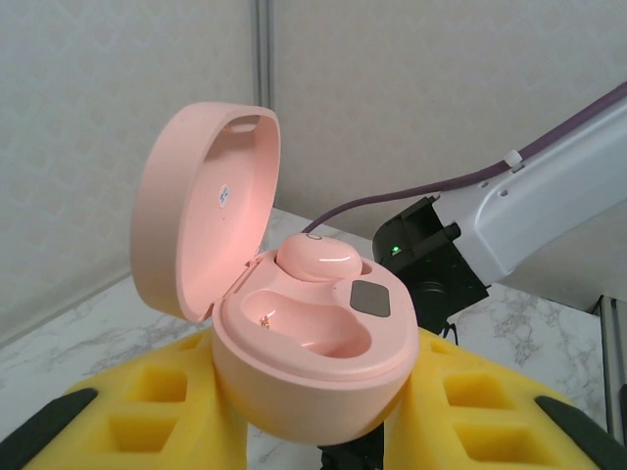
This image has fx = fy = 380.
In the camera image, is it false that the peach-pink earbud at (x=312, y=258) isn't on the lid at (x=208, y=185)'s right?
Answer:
yes
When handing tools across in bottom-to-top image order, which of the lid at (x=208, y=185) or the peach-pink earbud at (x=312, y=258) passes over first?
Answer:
the peach-pink earbud
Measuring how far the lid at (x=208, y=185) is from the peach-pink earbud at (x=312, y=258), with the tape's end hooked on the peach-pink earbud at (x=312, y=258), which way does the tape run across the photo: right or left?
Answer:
left
